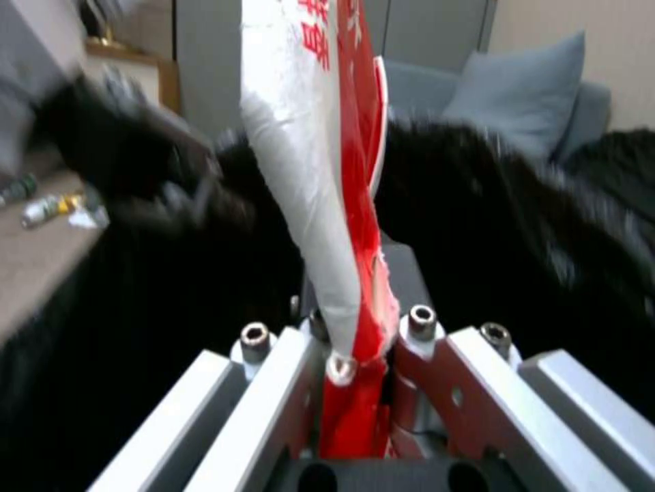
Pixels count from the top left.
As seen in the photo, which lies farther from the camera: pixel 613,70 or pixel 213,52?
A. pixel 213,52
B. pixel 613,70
A
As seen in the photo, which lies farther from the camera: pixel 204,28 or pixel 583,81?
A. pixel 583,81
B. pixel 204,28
B
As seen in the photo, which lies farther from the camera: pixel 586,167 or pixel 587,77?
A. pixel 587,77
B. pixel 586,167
A
